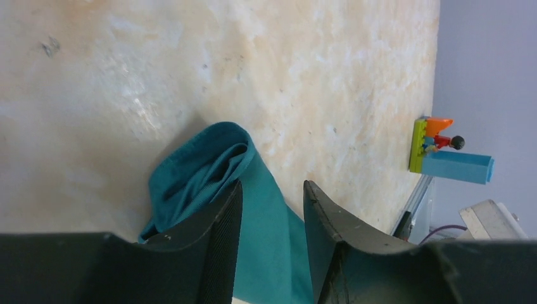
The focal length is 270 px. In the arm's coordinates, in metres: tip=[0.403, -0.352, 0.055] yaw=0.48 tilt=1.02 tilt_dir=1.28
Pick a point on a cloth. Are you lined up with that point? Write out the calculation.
Cloth: at (217, 159)
Where the gripper would land if it went straight down: (227, 173)
Offset right in the image ~ -0.015 m
Offset up in the image ~ 0.014 m
Image right, in the arm's axes = (cos(yaw), sin(yaw)) = (cos(0.48), sin(0.48)) = (0.887, 0.462)
Image up, in the arm's axes = (-sin(yaw), cos(yaw)) = (-0.462, 0.887)
Move = offset right * image right + offset up * image up = -0.015 * (0.887, 0.462) + 0.014 * (-0.462, 0.887) = (-0.020, 0.005) m
Goal = tip + move = (0.403, -0.352) + (-0.020, 0.005) = (0.383, -0.347) m
Distance to move = sqrt((-0.020)**2 + 0.005**2) = 0.021 m
Lined up (within 0.02 m)? 0.021 >= 0.02, so no
